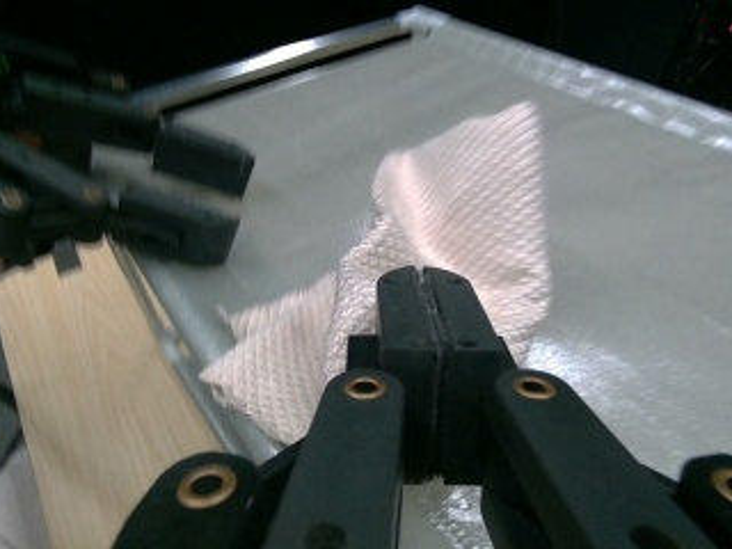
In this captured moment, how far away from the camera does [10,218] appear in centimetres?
14.3

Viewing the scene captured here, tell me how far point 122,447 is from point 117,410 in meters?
0.030

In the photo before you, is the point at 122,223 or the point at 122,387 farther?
the point at 122,387

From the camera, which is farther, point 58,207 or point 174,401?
point 174,401

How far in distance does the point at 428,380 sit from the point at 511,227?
0.090 meters

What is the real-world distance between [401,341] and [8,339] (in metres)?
0.436

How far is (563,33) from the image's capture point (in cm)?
157.1

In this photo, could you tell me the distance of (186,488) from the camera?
0.055m

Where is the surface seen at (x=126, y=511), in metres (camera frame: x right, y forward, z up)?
(-0.145, 0.303, -0.144)

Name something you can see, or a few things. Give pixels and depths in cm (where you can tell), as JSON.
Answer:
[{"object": "crumpled pinkish cloth", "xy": [463, 216], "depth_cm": 16.3}, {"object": "silver sheet", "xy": [691, 250]}]

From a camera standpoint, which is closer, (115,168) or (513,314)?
(513,314)

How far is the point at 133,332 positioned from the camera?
0.402 meters

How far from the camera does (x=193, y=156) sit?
0.697 feet

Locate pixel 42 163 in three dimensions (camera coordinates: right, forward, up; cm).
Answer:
(-10.3, 15.9, 3.5)

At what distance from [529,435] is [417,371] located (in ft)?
0.075

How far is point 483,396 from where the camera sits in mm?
76

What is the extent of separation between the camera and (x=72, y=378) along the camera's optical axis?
372mm

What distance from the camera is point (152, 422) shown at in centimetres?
34.5
